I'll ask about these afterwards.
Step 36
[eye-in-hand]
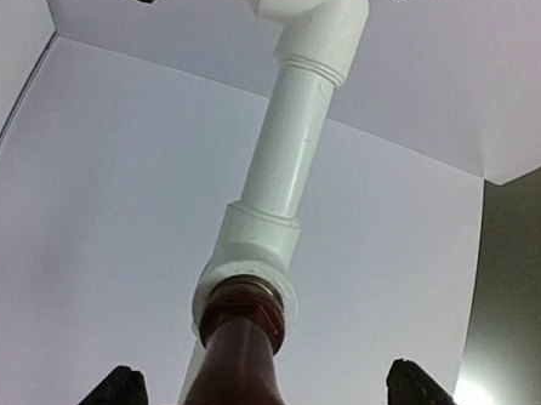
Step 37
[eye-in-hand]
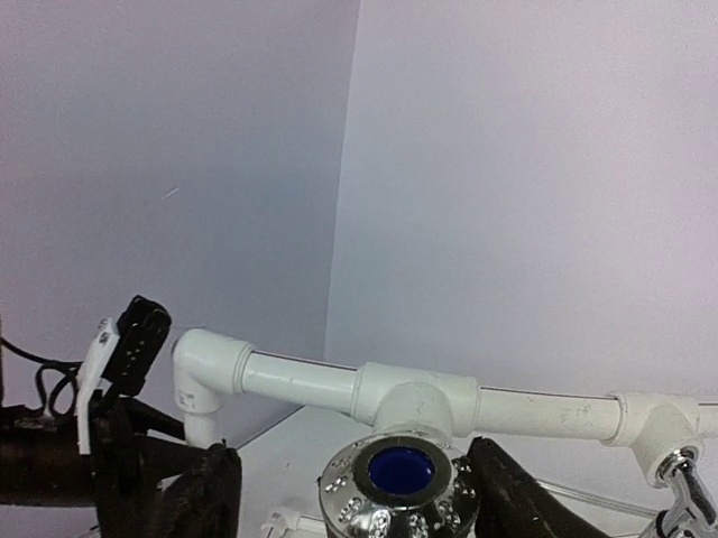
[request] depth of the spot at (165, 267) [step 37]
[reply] Approx. 18.4 inches.
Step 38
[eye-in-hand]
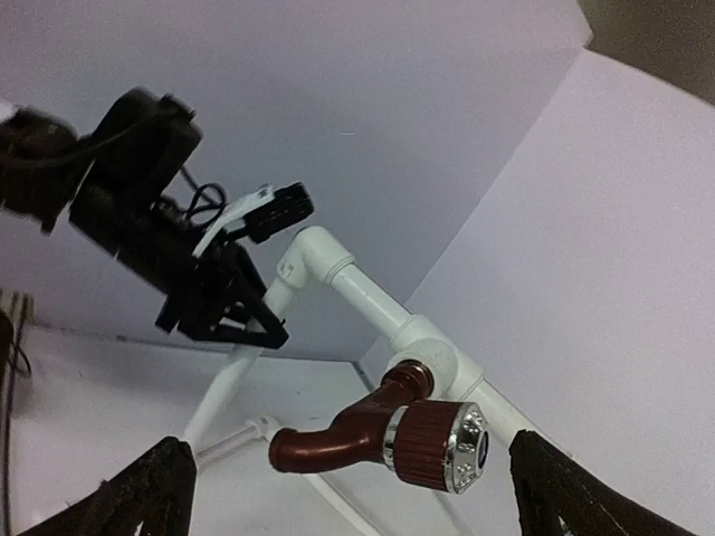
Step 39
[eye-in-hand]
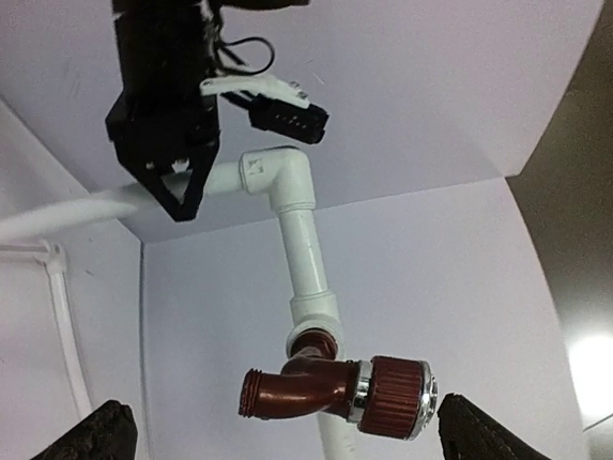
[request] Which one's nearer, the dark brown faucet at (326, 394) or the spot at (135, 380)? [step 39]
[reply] The dark brown faucet at (326, 394).
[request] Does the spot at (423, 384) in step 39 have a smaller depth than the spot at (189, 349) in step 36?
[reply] Yep.
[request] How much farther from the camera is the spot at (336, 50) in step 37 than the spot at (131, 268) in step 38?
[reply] 14.4 inches.
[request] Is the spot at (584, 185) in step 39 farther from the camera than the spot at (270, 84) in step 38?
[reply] Yep.
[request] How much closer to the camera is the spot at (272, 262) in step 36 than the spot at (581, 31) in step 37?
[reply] 11.5 inches.
